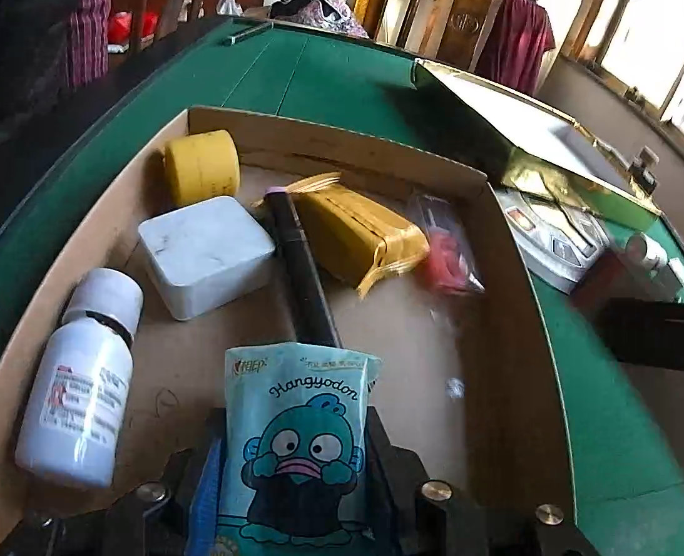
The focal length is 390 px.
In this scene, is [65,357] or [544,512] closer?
[544,512]

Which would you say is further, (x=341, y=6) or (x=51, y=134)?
(x=341, y=6)

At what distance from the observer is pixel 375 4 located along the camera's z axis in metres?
1.680

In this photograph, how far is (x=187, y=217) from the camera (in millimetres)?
159

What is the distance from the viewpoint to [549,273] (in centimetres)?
26.0

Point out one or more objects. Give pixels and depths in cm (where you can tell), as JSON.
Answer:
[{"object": "yellow tape roll", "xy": [200, 162], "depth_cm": 17.3}, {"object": "green felt table", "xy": [626, 435]}, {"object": "yellow packet", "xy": [360, 231], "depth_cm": 17.1}, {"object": "white box", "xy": [204, 253], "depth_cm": 14.8}, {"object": "black pen", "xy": [304, 285], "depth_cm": 15.1}, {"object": "white bottle", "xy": [79, 382], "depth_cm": 9.3}]

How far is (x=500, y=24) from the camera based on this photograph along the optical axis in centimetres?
99.6

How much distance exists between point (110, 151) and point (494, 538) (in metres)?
0.291

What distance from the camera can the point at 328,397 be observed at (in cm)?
9.7

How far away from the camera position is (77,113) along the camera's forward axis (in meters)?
0.241

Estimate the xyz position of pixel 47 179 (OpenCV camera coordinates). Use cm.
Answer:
(-18.1, -6.9, 18.5)

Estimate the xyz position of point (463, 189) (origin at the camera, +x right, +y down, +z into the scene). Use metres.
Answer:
(0.081, -0.060, 0.244)

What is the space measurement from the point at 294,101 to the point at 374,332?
25.3 centimetres

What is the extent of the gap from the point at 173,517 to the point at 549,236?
32.7 cm

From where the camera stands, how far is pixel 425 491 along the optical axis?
0.075 meters

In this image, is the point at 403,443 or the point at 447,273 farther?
the point at 447,273

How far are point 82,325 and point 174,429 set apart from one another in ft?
0.164

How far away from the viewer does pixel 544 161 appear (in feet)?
1.000
